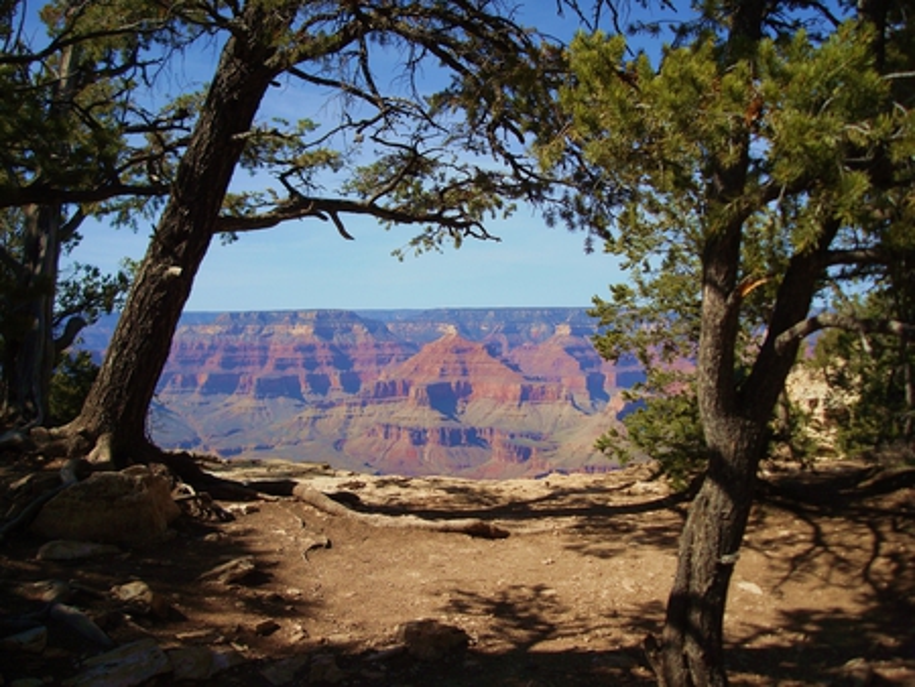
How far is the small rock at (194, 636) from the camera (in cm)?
451.6
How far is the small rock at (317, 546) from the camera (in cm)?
684.8
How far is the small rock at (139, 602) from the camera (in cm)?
469.5
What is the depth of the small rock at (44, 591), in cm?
453.5
